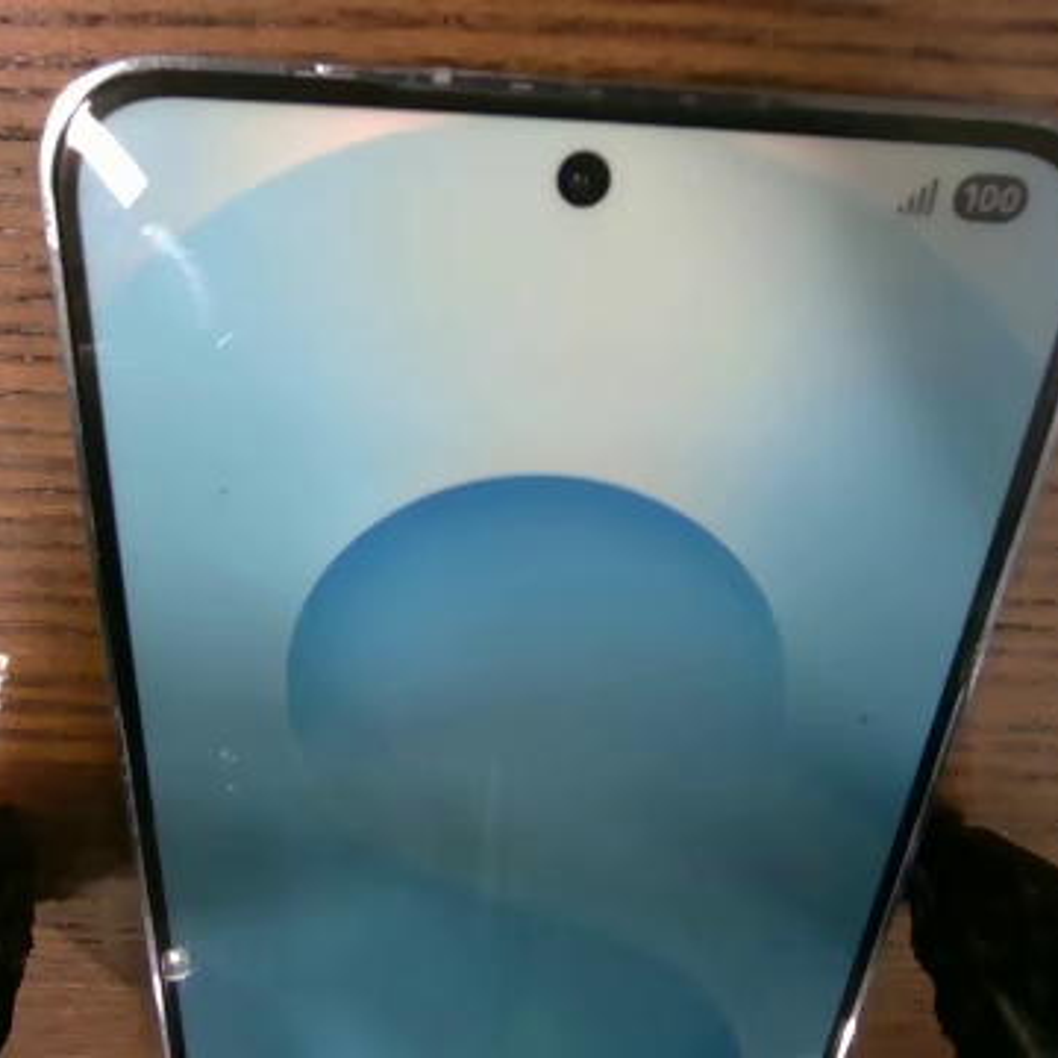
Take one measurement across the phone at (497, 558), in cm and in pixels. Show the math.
True span ≈ 7.7 cm
Opposite edges: (98, 558), (1006, 558)
Apparent span = 1006 - 98 = 908 px
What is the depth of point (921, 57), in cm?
6.7
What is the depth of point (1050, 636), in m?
0.087
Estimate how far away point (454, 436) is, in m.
0.074
